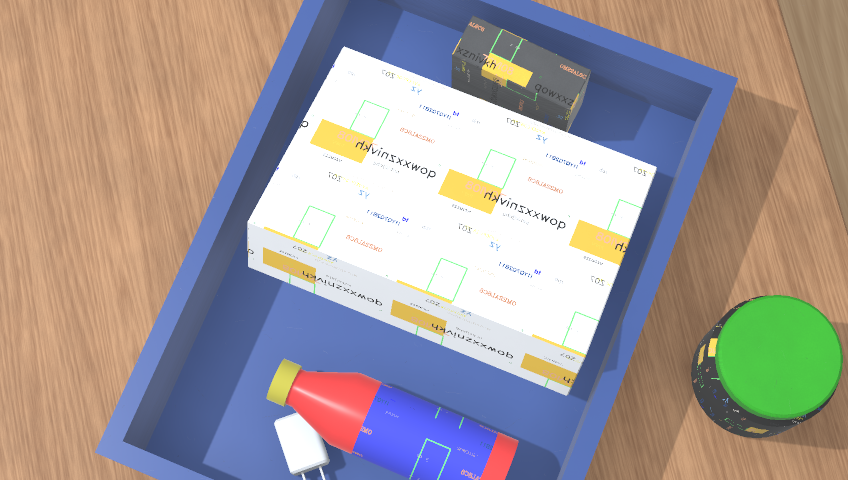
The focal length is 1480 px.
In this image, the depth of the jar at pixel (x=767, y=366) is roughly 95 centimeters.
The estimated depth of the box at pixel (x=518, y=75) from the camera is 102 centimeters.
distance from the jar at pixel (x=767, y=366) to point (x=69, y=437) is roughly 48 centimeters
Along the camera's viewing axis, the bottle at pixel (x=392, y=426) is 98 centimeters out.
The real-world distance between the bottle at pixel (x=392, y=426) and point (x=344, y=58) is approximately 26 centimeters.
The camera sees point (x=647, y=88) at a depth of 107 centimeters.
Straight-line distance, the box at pixel (x=518, y=75) to point (x=637, y=11): 14 centimeters.
